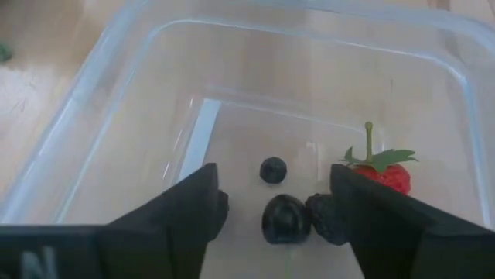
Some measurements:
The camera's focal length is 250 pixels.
To fit around the dark berry at (274, 166), the fingers should spread 1.5 cm.
The estimated depth of the strawberry at (379, 167) from the camera is 12.2 cm.
Between the tupperware at (230, 84) and the dark berry at (274, 166), the one lying at greater depth is the tupperware.
